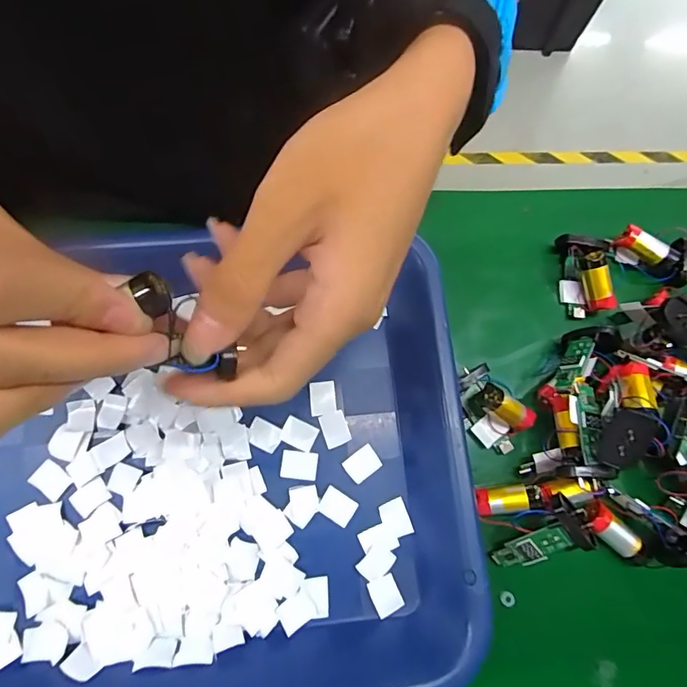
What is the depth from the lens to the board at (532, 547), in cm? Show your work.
Opposite edges: (493, 562), (568, 534)
True size across the line of sight: about 4.3 cm
Size in the image = sqrt((568 - 493)^2 + (562 - 534)^2) = 80 px
Focal length: about 480 px
Depth = focal length * true size / size in the image = 480 * 4.3 / 80 = 25.8 cm
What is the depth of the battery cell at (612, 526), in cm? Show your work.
Opposite edges: (588, 507), (637, 555)
True size across the line of sight: about 3.9 cm
Size in the image = sqrt((637 - 588)^2 + (555 - 507)^2) = 69 px
Depth = focal length * true size / size in the image = 480 * 3.9 / 69 = 27.1 cm
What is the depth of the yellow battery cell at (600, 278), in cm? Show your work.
Opposite edges: (589, 252), (603, 310)
True size across the line of sight: about 3.8 cm
Size in the image = sqrt((603 - 589)^2 + (310 - 252)^2) = 60 px
Depth = focal length * true size / size in the image = 480 * 3.8 / 60 = 30.4 cm
